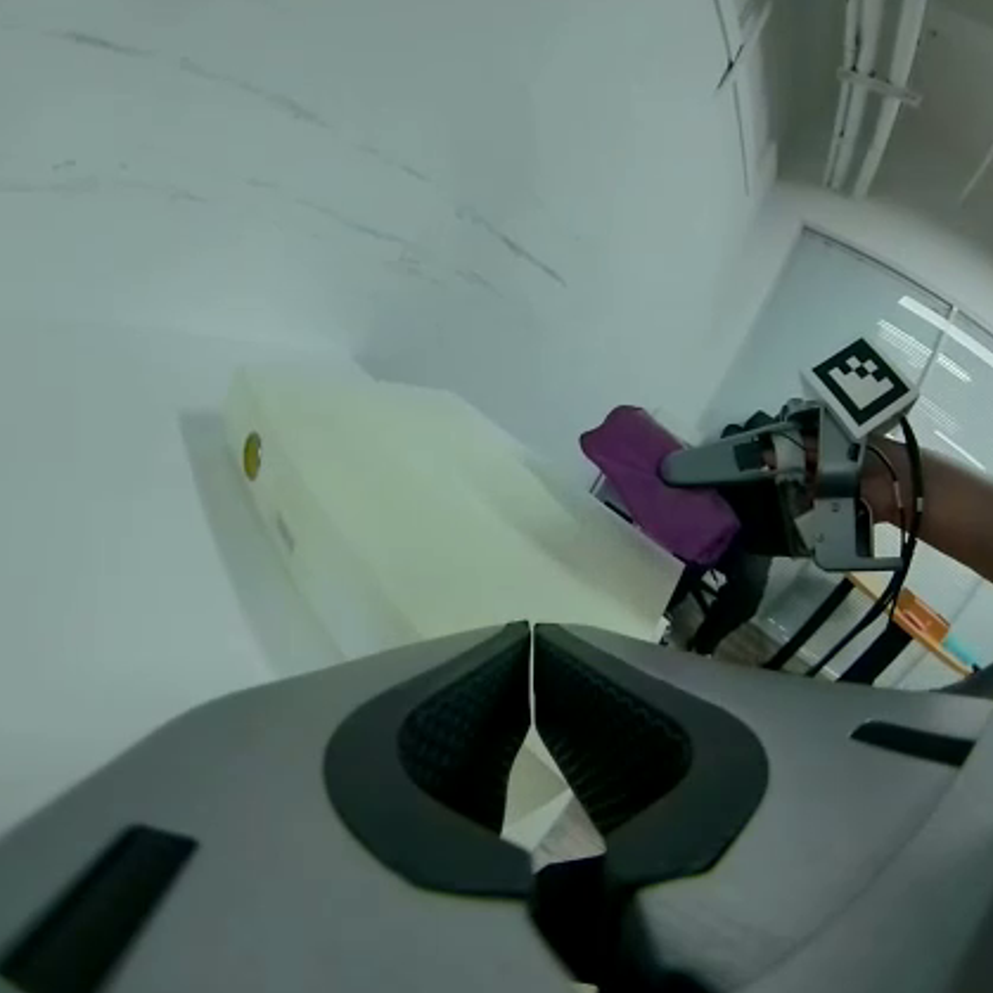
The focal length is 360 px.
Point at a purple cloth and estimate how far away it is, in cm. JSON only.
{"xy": [690, 522], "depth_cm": 25.4}
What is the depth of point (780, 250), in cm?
202.7
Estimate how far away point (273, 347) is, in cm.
44.3
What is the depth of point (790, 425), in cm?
22.4
